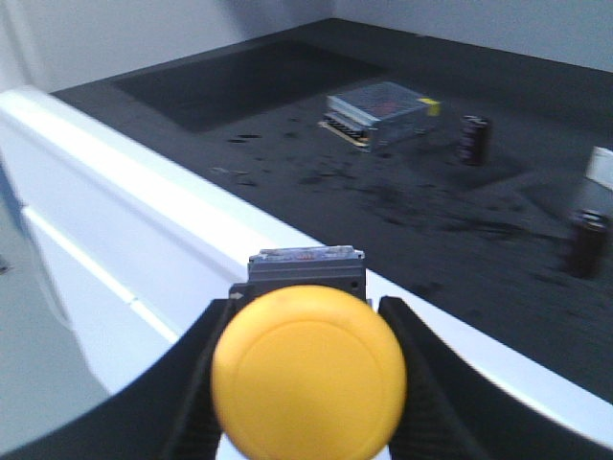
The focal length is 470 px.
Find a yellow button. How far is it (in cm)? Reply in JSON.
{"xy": [309, 376], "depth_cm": 8.9}
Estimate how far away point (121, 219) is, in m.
0.534
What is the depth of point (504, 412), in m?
0.071
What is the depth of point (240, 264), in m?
0.396
